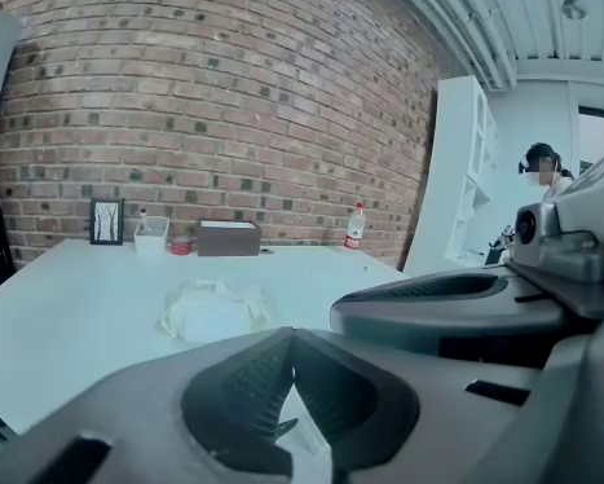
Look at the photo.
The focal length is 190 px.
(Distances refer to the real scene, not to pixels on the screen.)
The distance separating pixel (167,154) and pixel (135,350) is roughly 22 inches.
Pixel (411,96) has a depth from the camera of 36 inches.
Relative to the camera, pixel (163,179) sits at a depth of 20 inches.
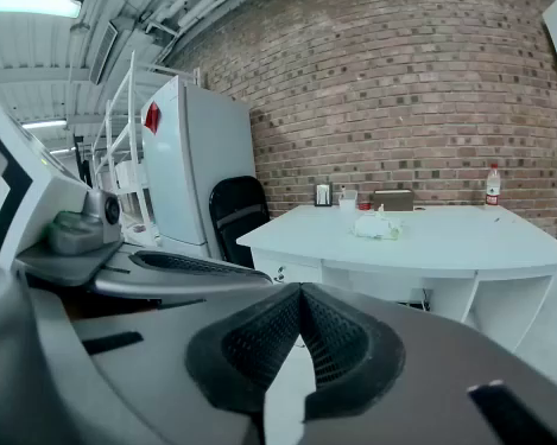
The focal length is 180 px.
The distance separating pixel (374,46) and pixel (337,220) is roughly 38 inches.
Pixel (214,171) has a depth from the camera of 36 inches.
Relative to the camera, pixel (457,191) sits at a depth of 25 inches.
